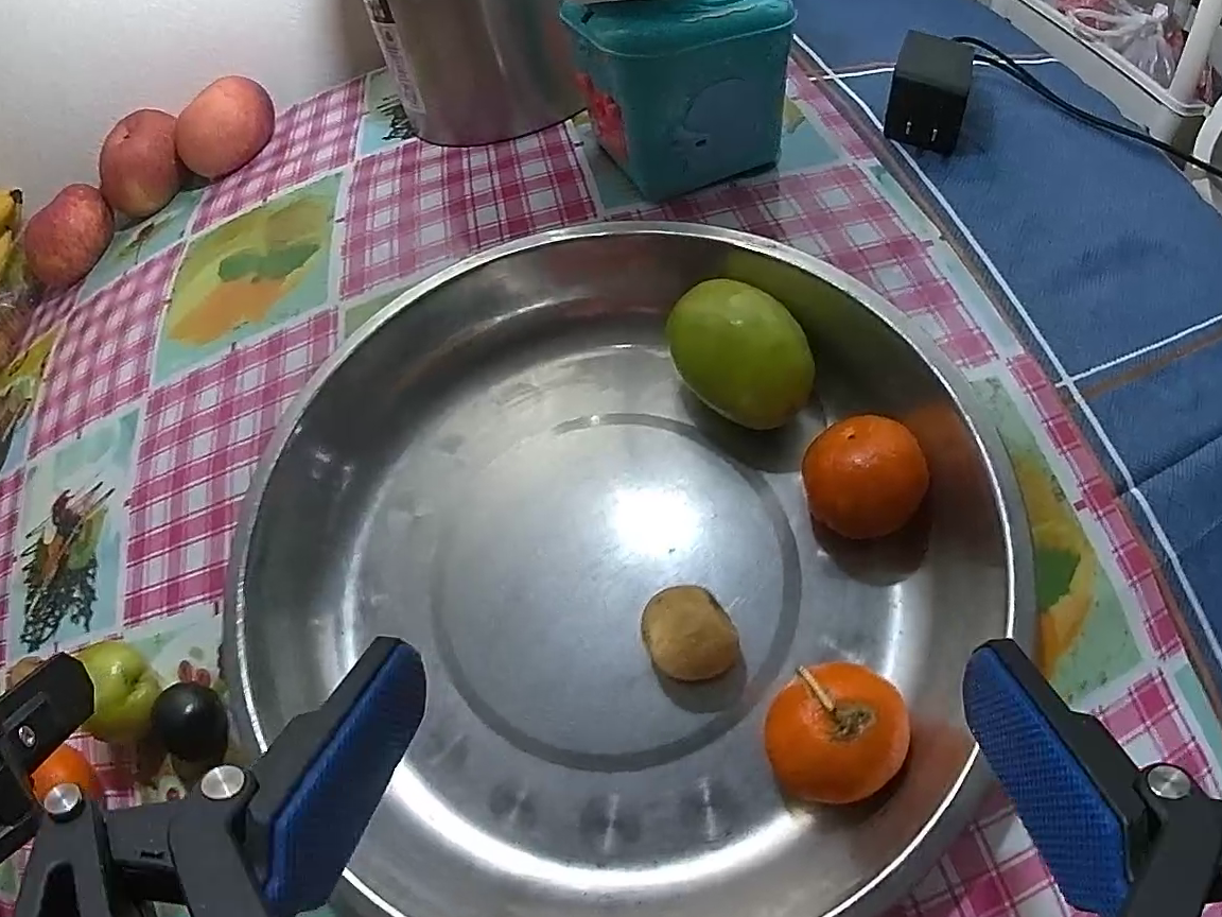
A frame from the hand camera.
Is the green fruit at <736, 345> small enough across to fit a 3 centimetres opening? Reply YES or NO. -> NO
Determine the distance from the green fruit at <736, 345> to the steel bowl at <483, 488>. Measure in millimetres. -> 94 millimetres
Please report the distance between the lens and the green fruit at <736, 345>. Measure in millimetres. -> 185 millimetres
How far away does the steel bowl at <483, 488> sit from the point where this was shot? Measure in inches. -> 8.1 inches
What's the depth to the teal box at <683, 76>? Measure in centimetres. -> 20.9 centimetres
